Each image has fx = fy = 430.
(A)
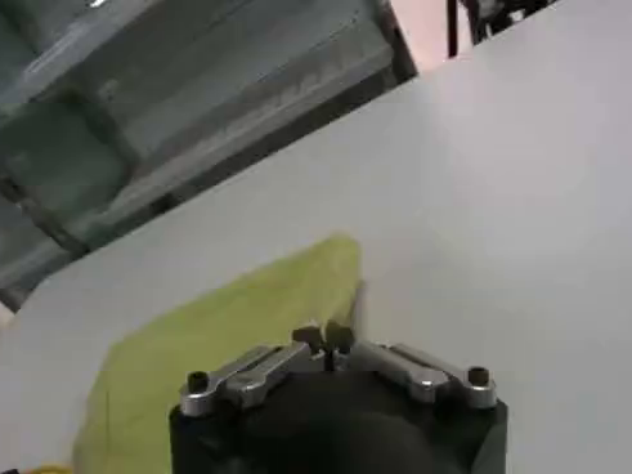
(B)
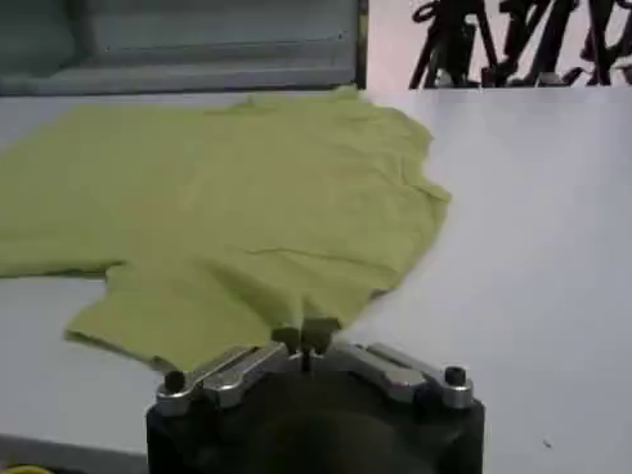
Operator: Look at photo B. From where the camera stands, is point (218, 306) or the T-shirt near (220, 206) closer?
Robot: point (218, 306)
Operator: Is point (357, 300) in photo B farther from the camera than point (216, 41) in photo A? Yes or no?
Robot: no
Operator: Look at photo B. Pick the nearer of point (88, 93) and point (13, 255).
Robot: point (13, 255)
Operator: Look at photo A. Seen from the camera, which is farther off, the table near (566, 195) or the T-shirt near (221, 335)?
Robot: T-shirt
